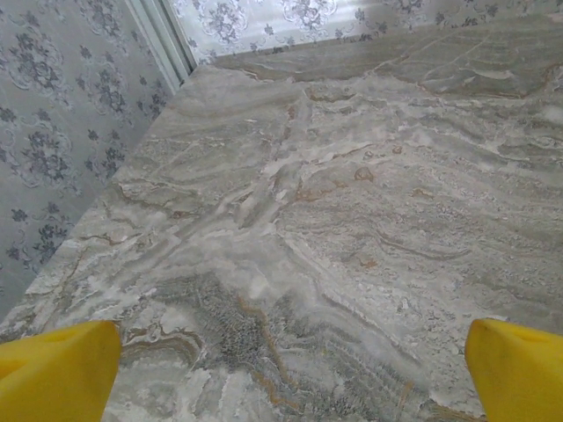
Prompt: Tell me if pixel (113, 29) is nearer to the camera than 0.92 metres.
Response: Yes.

Prompt: Depth of pixel (353, 37) from the viewer (metres)?
Response: About 0.428 metres.

Prompt: Pixel (444, 40) — depth (metres)?
Response: About 0.350 metres.

Prompt: Is the gap between the camera and pixel (40, 381) smaller than 0.03 metres?
Response: No.

Prompt: Work out how far pixel (142, 140) is from the camera's viewpoint. (Unit: metres)
Response: About 0.359 metres.

